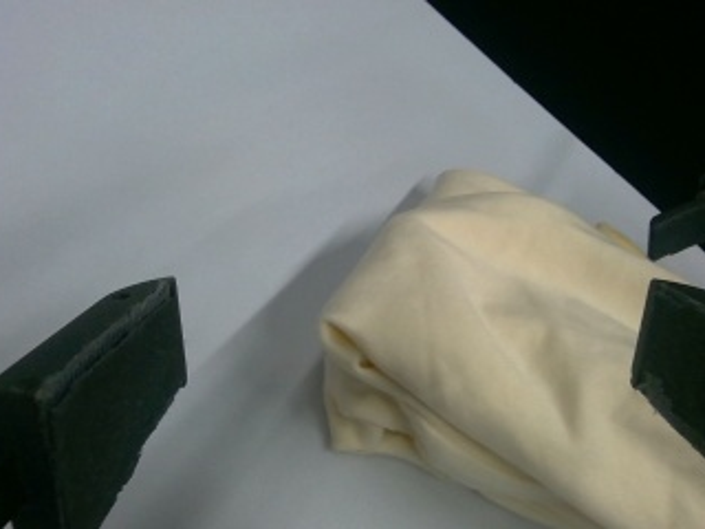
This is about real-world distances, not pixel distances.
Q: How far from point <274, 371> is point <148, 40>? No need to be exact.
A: 173 millimeters.
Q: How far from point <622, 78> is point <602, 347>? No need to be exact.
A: 399 millimeters.
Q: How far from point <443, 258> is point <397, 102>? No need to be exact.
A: 175 millimeters.
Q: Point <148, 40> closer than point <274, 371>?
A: No.
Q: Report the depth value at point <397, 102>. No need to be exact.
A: 310 millimeters.
